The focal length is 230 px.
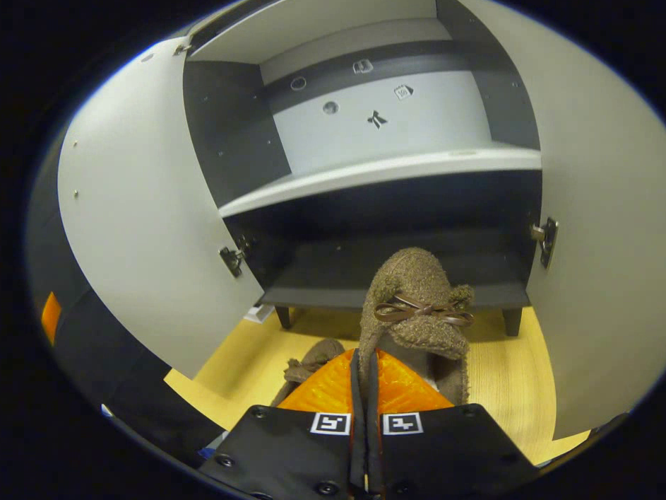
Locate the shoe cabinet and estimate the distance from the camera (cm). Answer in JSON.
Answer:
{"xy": [363, 208], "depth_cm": 51.3}

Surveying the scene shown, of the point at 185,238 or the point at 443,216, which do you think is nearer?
the point at 185,238

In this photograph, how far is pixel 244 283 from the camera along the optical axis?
15.03 inches

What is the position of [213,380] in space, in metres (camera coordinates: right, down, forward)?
(-0.275, 0.312, 0.364)

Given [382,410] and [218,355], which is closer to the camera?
[382,410]

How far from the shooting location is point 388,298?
0.477ft

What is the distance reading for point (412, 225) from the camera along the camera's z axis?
481mm

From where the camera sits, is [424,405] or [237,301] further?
[237,301]

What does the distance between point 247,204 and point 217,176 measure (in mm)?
118

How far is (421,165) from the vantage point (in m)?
0.196

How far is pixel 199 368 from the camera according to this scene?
0.868ft

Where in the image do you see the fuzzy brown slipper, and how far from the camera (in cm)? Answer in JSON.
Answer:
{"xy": [414, 300], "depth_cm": 13.8}

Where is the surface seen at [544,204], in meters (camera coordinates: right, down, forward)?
(0.215, -0.058, 0.152)

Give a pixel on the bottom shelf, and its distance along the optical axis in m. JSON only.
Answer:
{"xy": [335, 272], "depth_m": 0.412}

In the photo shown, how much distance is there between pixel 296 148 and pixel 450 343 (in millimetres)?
563

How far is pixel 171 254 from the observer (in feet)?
0.879

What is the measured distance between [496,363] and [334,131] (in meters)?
0.608

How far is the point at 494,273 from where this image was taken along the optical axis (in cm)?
27.3

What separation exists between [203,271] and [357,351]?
290 mm

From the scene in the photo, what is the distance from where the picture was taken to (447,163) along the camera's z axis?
0.600 feet
